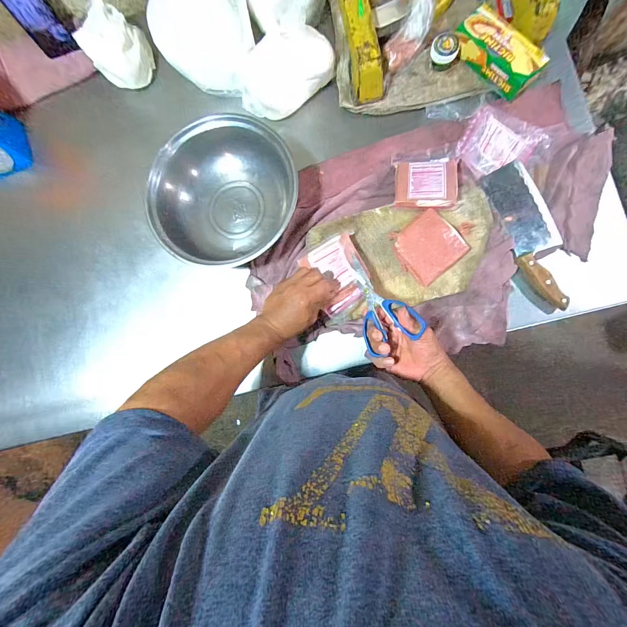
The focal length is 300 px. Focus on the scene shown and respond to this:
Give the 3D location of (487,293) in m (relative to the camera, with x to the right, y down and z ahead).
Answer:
(0.309, -0.035, 0.536)

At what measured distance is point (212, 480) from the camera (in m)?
0.25

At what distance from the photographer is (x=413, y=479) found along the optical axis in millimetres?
255

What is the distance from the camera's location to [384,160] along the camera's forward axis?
0.59 m

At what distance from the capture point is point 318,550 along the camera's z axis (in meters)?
0.17

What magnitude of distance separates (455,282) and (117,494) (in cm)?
53.8

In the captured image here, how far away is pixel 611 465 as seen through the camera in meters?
1.16

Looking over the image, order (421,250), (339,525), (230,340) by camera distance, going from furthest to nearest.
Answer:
1. (421,250)
2. (230,340)
3. (339,525)

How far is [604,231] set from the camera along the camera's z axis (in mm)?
614

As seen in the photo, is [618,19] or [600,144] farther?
[618,19]

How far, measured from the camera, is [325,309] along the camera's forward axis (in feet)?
1.75

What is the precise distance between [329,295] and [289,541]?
0.37m

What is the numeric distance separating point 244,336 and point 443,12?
0.73 m

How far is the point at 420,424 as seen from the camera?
0.35m

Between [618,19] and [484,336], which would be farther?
[618,19]

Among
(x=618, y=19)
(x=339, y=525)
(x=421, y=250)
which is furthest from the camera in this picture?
(x=618, y=19)

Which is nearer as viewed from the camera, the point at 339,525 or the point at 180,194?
the point at 339,525

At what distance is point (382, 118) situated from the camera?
1.955 feet

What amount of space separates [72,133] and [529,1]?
95.5 cm

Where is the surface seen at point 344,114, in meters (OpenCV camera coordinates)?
(0.062, -0.398, 0.604)

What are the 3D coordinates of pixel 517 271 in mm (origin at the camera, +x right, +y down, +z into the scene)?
(372, -77, 551)

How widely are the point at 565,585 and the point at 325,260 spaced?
1.512ft

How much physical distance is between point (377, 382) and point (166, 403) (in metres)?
0.27
